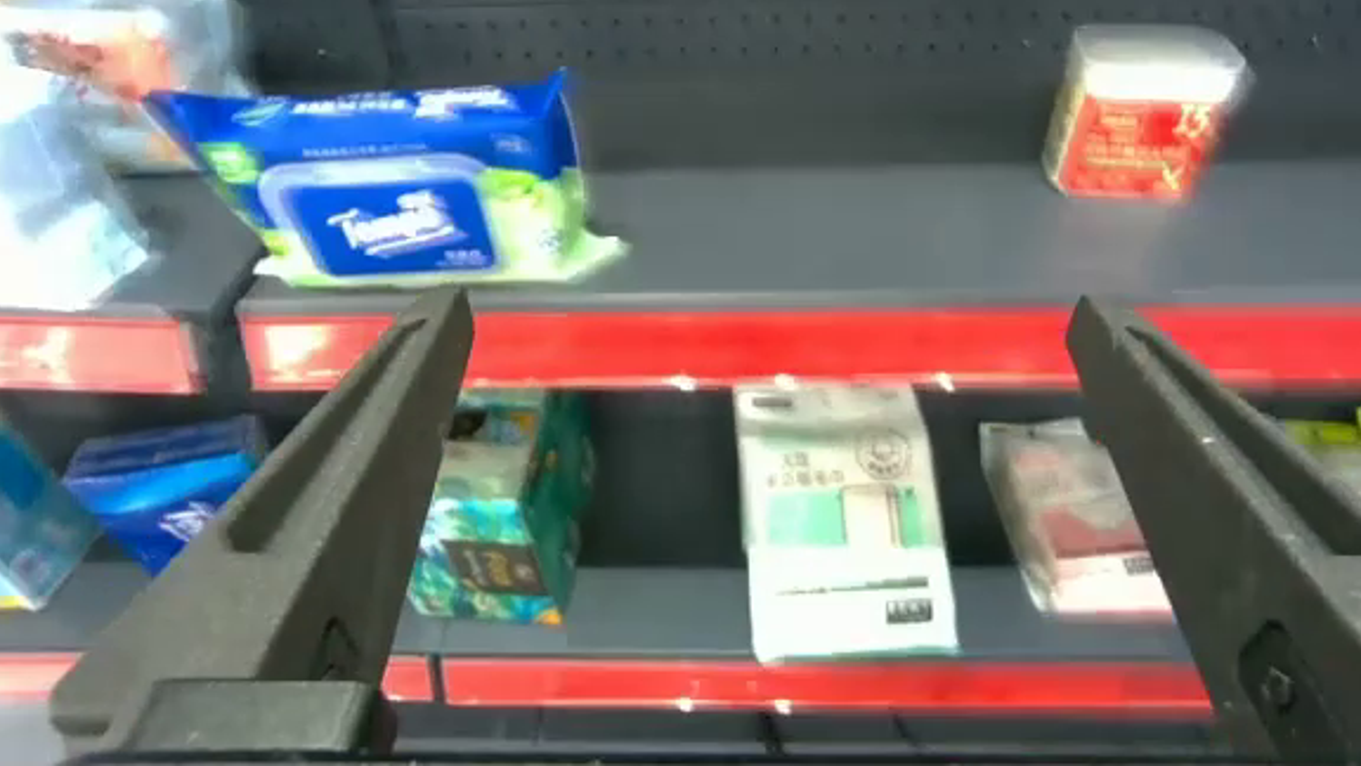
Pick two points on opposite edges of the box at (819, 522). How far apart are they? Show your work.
Actual span ≈ 17.7 cm
Endpoints: (746, 528), (939, 513)
Apparent span = √((939 - 746)² + (528 - 513)²) = 194 px
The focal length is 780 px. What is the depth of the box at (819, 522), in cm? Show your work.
Depth = focal length · actual span / apparent span = 780 · 17.7 / 194 = 71.2 cm
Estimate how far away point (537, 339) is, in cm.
42.3
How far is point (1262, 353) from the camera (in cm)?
39.1
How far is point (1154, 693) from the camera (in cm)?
68.6
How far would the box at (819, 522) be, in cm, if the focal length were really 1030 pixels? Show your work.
Depth = focal length · actual span / apparent span = 1030 · 17.7 / 194 = 94.0 cm
